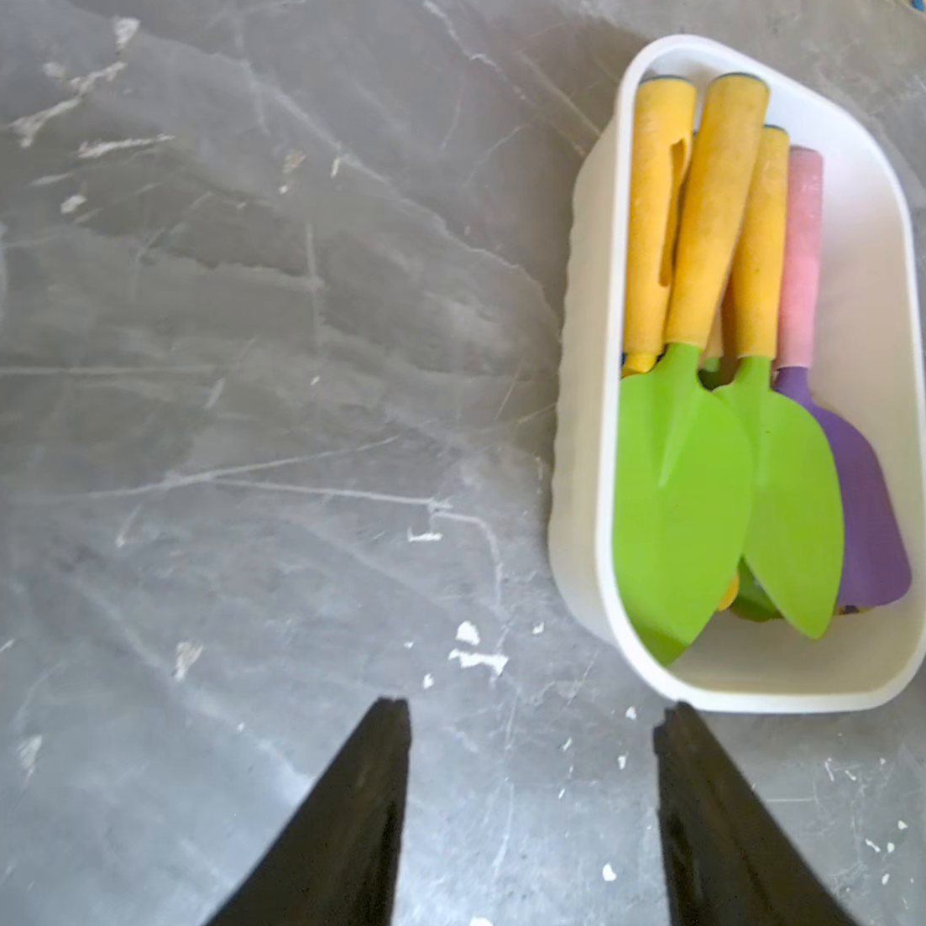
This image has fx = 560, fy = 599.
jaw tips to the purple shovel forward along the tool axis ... 0.128 m
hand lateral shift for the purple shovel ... 0.150 m to the right
